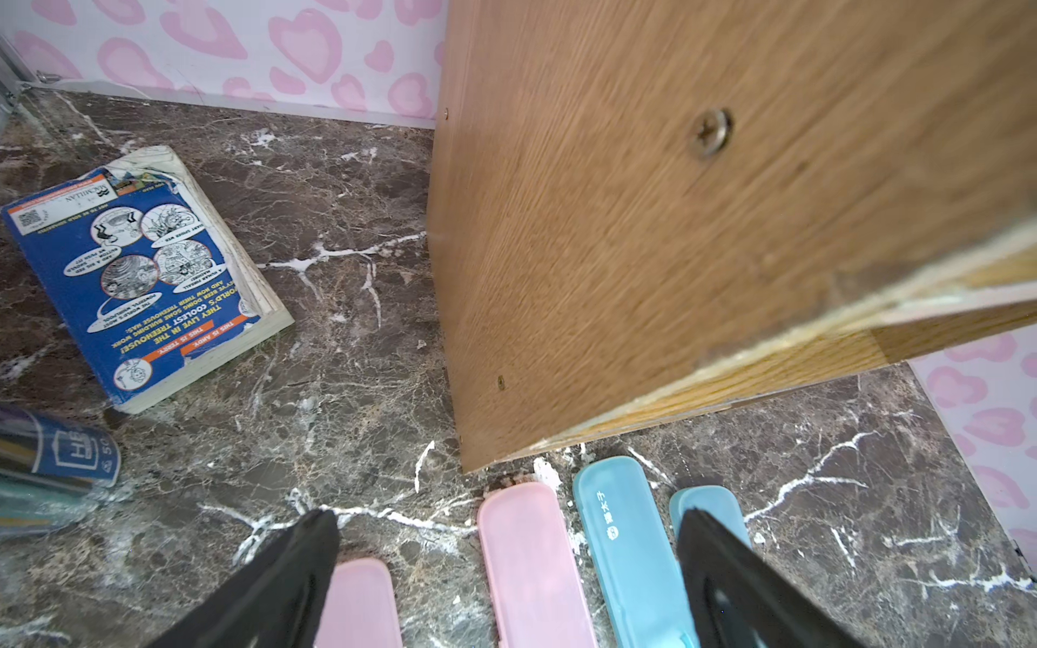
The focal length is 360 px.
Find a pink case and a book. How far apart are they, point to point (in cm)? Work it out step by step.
Pink case: at (541, 613), depth ≈ 29.3 cm
Book: at (163, 298), depth ≈ 29.7 cm
Difference across the image ≈ 39.1 cm
Depth difference = 29.7 − 29.3 = 0.4 cm
Total distance = √(difference across the image² + depth difference²) = √(39.1² + 0.4²) = 39.1 cm
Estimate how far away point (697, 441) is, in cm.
40.9
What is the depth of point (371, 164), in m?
0.437
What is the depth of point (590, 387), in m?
0.111
